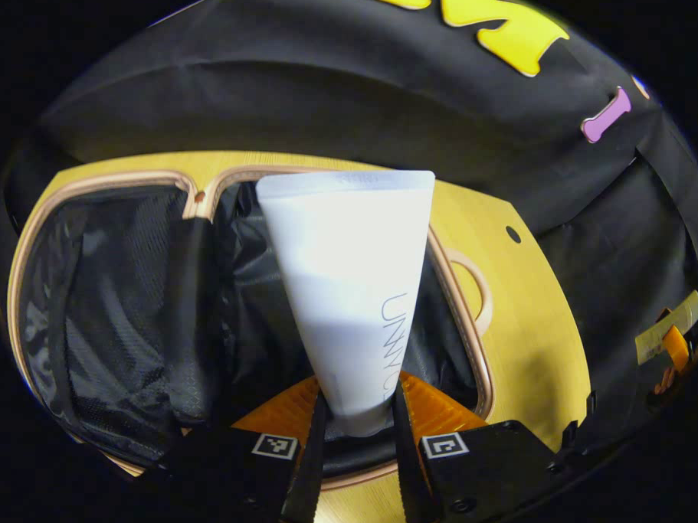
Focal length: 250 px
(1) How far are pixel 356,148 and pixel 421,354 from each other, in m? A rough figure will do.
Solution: Straight line: 0.36 metres.
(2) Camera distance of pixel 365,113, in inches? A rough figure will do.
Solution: It's roughly 12 inches from the lens.
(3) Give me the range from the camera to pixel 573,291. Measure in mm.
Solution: I'd say 560 millimetres.
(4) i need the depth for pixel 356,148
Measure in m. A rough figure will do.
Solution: Pixel 356,148 sits about 0.36 metres away.
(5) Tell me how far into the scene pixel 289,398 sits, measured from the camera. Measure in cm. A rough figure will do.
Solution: 10 centimetres or so.
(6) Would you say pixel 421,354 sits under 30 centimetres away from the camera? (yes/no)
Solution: Yes.
